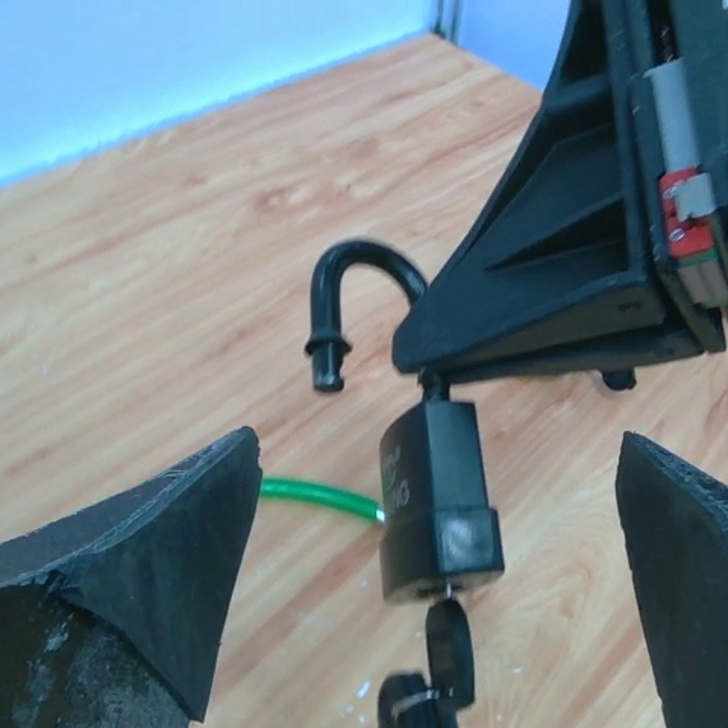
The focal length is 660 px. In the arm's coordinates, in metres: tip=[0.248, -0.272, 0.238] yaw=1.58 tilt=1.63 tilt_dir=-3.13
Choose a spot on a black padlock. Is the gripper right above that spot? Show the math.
Black padlock: at (443, 545)
Where the gripper would land: (429, 501)
Gap right in the picture ≈ 0.004 m
Gap up in the picture ≈ -0.010 m
Picture right, in the arm's axes = (cos(yaw), sin(yaw)) = (cos(1.58), sin(1.58)) = (-0.009, 1.000)
Picture up, in the arm's axes = (-sin(yaw), cos(yaw)) = (-1.000, -0.009)
Move = gap right × picture right + gap up × picture up = 0.004 × (-0.009, 1.000) + (-0.010) × (-1.000, -0.009) = (0.010, 0.004) m
Target = tip + move = (0.248, -0.272) + (0.010, 0.004) = (0.258, -0.268) m
Length of the move = √(0.010² + 0.004²) = 0.011 m
Lined up (within 0.02 m)? 0.011 < 0.02, so yes
